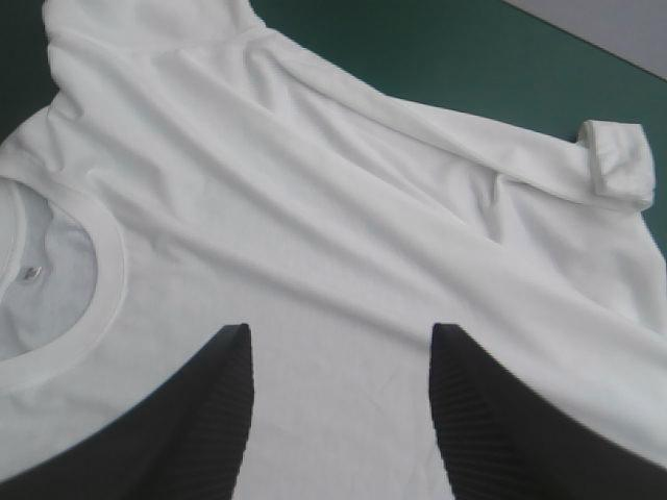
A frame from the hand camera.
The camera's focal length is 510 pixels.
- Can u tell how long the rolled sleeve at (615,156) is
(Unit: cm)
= 7
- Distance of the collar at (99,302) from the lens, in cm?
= 39
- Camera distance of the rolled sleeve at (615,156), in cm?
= 43
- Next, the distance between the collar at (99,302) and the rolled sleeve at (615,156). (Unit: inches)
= 17
